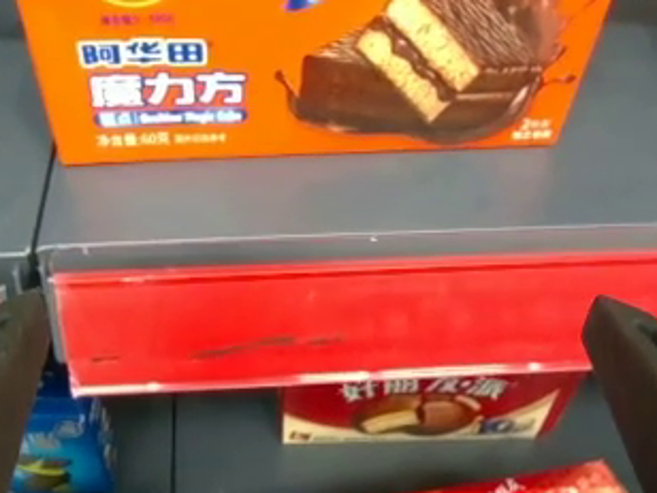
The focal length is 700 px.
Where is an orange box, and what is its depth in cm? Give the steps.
Position in the image: (216, 56)
Endpoints: (33, 58), (587, 58)
Size in pixels = 587 - 33 = 554 px
True size ≈ 17.2 cm
Depth = focal length × true size / size in pixels = 700 × 17.2 / 554 = 21.7 cm
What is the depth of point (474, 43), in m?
0.215
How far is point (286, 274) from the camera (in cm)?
21.2
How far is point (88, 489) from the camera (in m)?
0.553
